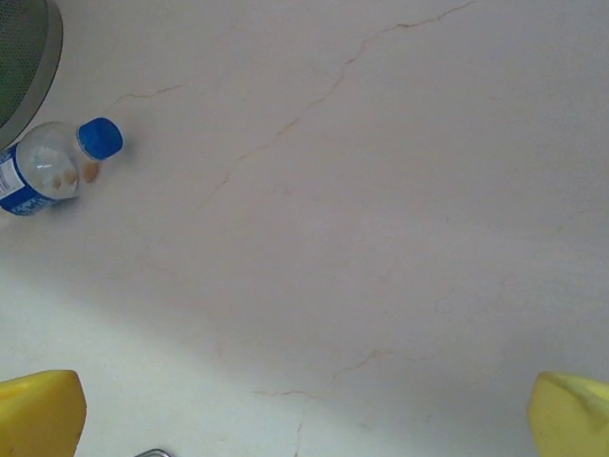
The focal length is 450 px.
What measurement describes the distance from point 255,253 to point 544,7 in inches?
9.01

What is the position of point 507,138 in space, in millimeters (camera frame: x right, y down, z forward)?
(113, -51, 252)

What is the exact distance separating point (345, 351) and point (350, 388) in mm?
21

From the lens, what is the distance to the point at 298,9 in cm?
34.1

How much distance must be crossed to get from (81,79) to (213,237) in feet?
0.81

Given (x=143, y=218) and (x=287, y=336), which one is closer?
(x=287, y=336)

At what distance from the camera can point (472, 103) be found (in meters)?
0.27

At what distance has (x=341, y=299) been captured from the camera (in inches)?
10.63

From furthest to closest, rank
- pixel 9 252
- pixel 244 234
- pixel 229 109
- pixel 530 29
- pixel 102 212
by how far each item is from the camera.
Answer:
pixel 9 252
pixel 102 212
pixel 229 109
pixel 244 234
pixel 530 29

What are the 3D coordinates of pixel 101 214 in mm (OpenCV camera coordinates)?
(-173, -12, 380)

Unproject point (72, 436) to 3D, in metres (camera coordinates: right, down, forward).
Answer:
(-0.048, 0.043, 0.092)

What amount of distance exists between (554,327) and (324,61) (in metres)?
0.22

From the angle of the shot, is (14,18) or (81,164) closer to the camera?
(81,164)

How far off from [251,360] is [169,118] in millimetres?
210

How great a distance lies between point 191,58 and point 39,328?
264 millimetres

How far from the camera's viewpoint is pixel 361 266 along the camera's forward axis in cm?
27.0

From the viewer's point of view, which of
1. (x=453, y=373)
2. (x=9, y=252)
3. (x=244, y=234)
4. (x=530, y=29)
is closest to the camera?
(x=453, y=373)

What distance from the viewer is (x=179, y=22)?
398mm

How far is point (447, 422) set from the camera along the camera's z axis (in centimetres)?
23.0

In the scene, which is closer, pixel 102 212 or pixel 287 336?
pixel 287 336

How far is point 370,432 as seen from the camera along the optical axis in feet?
0.80

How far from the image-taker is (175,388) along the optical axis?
0.30m

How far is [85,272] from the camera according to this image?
14.63 inches
